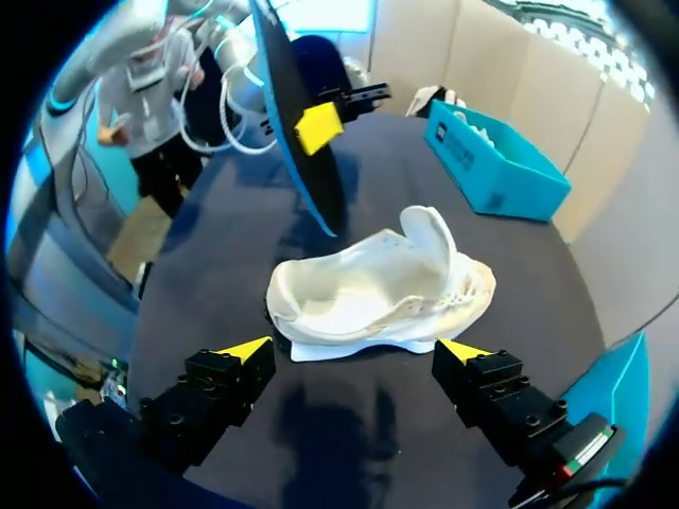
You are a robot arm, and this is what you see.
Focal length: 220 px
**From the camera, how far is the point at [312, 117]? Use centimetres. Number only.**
12.5

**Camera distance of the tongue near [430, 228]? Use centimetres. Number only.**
16.7

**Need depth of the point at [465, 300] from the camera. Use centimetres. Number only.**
23.9

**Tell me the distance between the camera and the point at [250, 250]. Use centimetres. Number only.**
32.4

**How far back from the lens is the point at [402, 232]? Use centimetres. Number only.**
36.7

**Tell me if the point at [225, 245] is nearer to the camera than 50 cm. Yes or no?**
yes

